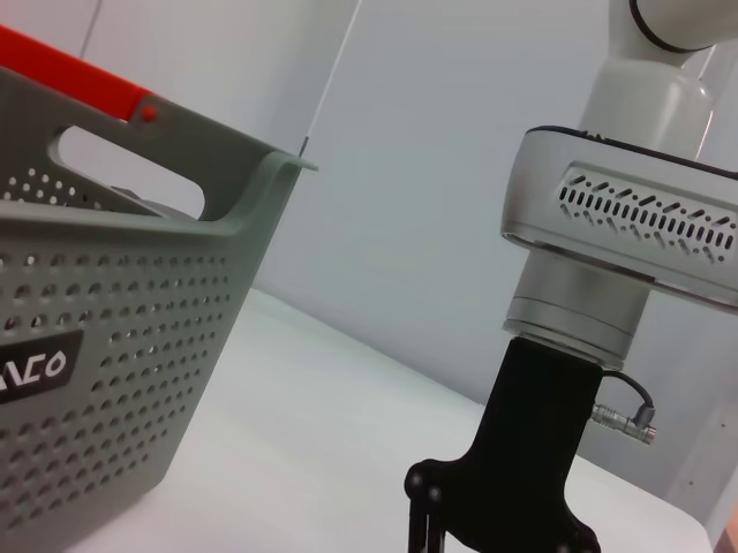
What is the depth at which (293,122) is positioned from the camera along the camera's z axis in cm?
86.7

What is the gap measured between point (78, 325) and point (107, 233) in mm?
36

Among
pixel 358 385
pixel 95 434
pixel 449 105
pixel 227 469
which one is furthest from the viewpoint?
pixel 449 105

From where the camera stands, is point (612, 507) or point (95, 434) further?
point (612, 507)

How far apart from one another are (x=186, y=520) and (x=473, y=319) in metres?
0.542

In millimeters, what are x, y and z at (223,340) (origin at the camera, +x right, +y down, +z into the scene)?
(-70, 30, 358)

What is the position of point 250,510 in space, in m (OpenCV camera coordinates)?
(-0.062, 0.129, 0.397)

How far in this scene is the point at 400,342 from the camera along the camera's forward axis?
0.877 meters

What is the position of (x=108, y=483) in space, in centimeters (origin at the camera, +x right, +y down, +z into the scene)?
(-10.9, 8.8, 30.8)

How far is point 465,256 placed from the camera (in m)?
0.848

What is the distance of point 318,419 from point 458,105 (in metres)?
0.445

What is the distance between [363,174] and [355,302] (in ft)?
0.527

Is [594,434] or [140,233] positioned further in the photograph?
[594,434]

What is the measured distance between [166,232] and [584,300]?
0.160 meters

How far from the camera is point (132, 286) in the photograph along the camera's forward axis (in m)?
0.257

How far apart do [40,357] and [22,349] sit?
0.010 m

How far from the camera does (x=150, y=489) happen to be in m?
0.359

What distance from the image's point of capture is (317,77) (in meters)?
0.872

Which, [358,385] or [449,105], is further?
[449,105]

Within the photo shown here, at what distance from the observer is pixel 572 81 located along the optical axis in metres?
0.803

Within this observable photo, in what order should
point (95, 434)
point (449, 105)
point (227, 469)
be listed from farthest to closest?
point (449, 105)
point (227, 469)
point (95, 434)

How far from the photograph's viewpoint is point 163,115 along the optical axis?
409 millimetres

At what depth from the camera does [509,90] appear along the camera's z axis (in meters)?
0.820
